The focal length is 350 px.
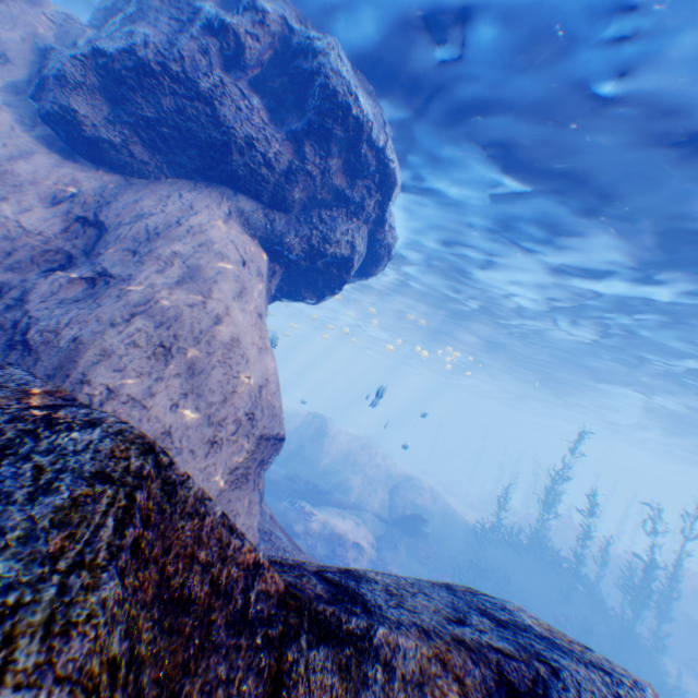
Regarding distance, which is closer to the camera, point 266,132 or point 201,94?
point 201,94

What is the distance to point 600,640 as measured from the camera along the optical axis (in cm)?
1408

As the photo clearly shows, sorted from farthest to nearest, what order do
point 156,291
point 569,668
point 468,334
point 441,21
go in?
point 468,334 > point 441,21 > point 156,291 > point 569,668

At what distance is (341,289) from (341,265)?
18185 mm

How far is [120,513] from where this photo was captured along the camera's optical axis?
3.76ft

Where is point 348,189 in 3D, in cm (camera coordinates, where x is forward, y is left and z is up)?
(709, 1, 324)

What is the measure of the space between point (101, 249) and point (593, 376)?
2553 cm

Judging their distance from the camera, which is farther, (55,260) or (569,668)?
(55,260)

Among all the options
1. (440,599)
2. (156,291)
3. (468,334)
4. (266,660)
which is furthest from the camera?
(468,334)

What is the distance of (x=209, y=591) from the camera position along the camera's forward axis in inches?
52.2

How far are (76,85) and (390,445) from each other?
59132mm

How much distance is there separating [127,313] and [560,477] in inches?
804

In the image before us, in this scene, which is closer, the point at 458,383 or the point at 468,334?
the point at 468,334

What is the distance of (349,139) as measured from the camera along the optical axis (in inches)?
255

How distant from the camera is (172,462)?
152 cm

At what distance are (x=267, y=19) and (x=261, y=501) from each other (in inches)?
320

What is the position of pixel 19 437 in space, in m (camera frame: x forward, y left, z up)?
(1.29, 1.22, -0.33)

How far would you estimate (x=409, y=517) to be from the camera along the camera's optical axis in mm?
16766

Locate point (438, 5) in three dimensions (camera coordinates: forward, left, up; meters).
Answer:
(5.91, -1.52, 5.80)

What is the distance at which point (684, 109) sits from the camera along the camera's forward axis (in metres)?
5.94

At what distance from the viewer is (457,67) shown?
266 inches

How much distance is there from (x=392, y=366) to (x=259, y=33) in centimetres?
5810

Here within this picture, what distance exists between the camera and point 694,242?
8586mm
